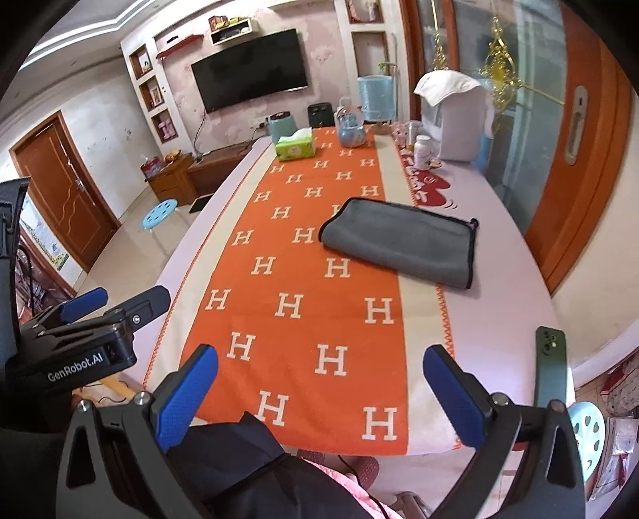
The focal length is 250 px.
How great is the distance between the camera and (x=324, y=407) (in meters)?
0.297

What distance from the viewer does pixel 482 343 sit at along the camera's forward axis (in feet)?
1.009

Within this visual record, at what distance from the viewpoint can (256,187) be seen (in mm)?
713

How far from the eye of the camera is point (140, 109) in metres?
2.171

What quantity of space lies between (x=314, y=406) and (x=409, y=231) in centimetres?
36.9

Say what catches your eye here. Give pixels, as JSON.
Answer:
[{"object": "dark green phone", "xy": [551, 367]}]

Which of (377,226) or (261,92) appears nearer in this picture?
(377,226)

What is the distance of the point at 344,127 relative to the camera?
0.767m

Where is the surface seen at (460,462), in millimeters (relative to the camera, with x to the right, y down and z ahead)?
(572, 769, 653)

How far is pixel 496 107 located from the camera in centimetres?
43.9

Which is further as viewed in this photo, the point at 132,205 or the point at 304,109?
the point at 132,205

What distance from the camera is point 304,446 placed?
0.869ft

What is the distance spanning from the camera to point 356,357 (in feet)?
1.104

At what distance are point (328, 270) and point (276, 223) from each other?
0.673 feet

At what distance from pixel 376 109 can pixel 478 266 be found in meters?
0.736

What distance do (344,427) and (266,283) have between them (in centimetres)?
29.0

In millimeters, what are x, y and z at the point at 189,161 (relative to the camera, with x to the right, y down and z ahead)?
(-1464, -1264, 2247)

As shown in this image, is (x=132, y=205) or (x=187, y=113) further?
(x=132, y=205)
